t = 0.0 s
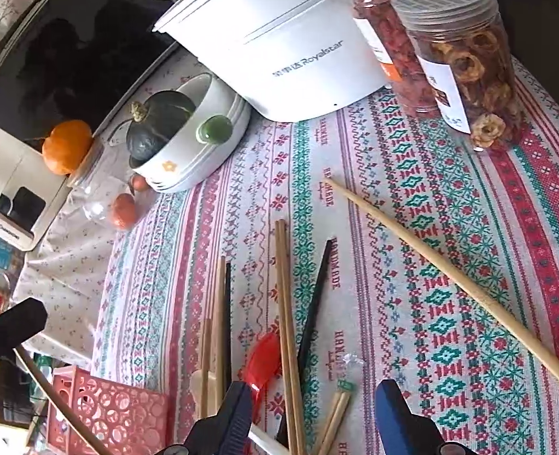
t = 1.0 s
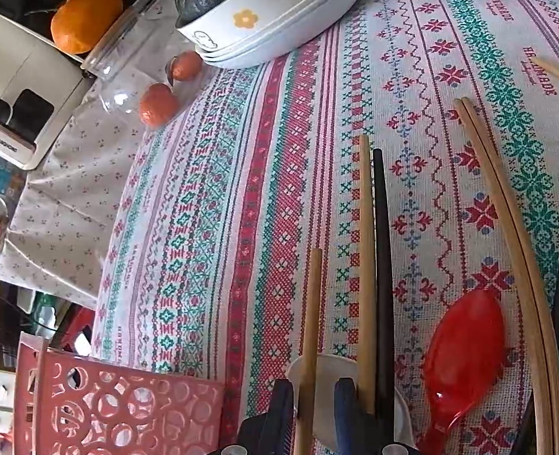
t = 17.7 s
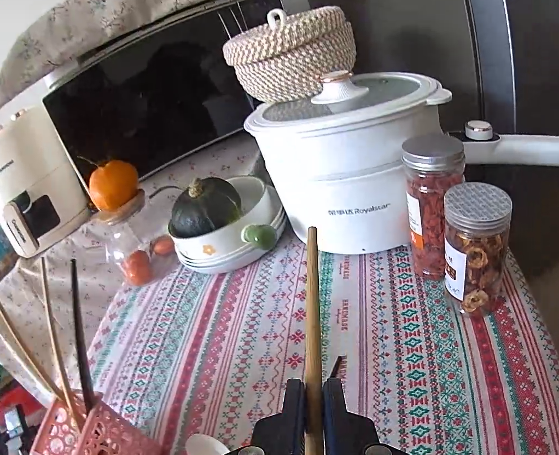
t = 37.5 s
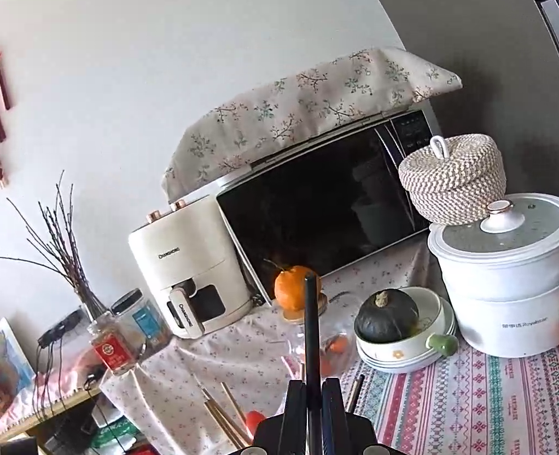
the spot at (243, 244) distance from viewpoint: 64 cm
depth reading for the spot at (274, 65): 88 cm
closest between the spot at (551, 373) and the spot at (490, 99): The spot at (551, 373)
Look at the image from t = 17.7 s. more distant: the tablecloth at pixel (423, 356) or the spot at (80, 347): The tablecloth at pixel (423, 356)
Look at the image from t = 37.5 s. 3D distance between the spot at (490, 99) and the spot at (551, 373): 57 cm
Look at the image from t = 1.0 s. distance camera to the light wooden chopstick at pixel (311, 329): 13 cm
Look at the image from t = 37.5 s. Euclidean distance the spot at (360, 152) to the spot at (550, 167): 38 cm
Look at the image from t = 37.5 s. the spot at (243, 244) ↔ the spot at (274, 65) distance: 55 cm
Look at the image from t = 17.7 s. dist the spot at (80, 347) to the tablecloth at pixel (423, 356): 28 cm
